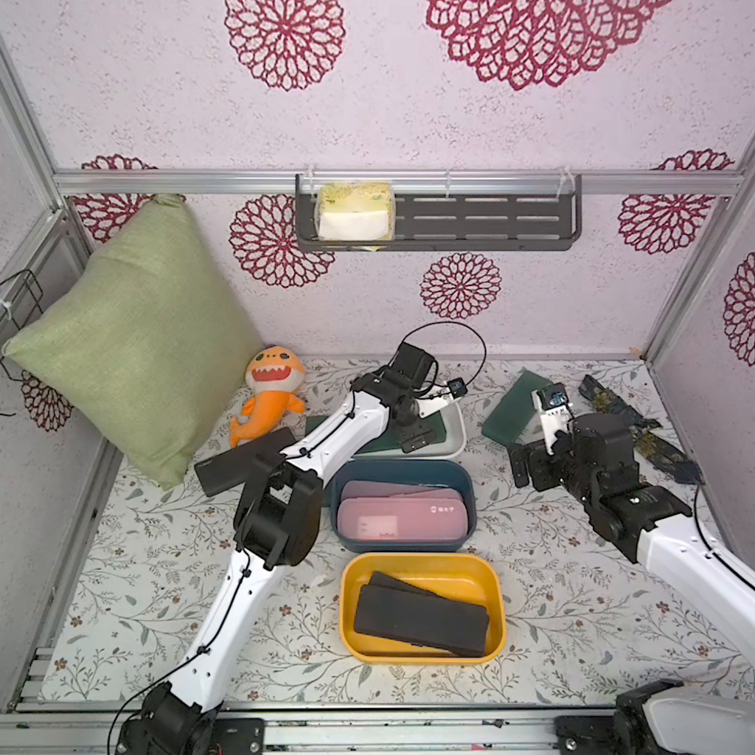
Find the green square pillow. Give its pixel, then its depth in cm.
(143, 332), 59.3 cm
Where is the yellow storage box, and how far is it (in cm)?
(397, 607), 83.4 cm
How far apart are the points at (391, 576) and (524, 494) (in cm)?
30.1
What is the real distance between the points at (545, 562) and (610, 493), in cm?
34.2
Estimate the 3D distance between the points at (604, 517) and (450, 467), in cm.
38.8
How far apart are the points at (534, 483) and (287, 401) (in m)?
0.528
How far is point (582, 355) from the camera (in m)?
1.278
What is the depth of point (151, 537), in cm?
96.4
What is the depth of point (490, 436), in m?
1.105
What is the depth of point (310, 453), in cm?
68.0
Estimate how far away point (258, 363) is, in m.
1.126
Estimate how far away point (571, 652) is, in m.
0.840
